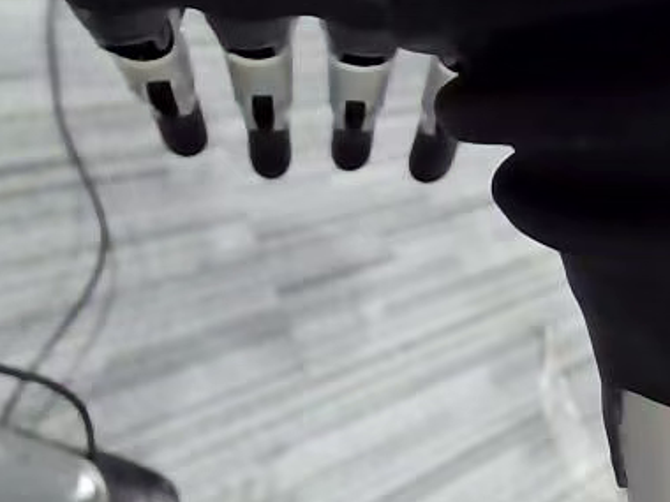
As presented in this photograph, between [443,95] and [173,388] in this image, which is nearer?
[443,95]

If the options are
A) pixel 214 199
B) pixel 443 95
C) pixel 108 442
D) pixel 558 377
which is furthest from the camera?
pixel 558 377

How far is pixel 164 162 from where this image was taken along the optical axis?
631 millimetres

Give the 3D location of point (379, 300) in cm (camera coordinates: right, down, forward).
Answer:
(5.8, 6.5, 69.2)

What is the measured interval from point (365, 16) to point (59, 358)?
52.5cm

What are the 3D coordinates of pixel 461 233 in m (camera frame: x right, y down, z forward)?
(0.184, -0.025, 0.787)

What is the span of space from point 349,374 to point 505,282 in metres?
0.295

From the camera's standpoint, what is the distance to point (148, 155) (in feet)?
2.052

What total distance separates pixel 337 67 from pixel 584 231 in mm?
101

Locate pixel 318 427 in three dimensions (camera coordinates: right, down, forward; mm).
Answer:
(-20, 203, 605)

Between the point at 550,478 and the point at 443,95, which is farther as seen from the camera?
the point at 550,478

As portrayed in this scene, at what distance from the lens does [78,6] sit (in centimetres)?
10.6

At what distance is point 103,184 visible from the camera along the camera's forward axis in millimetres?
593

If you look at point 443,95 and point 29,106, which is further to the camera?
point 29,106

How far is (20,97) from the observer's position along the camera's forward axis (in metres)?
0.588

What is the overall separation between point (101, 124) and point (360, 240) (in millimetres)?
348

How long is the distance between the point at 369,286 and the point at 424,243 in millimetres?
114

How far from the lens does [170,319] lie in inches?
22.66

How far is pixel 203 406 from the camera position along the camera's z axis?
56.3 centimetres

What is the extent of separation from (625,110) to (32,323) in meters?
0.581

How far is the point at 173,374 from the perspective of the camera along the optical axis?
0.560 meters

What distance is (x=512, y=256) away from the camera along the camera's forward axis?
0.816 m

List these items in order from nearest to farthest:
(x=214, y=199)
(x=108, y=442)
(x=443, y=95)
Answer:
(x=443, y=95), (x=108, y=442), (x=214, y=199)
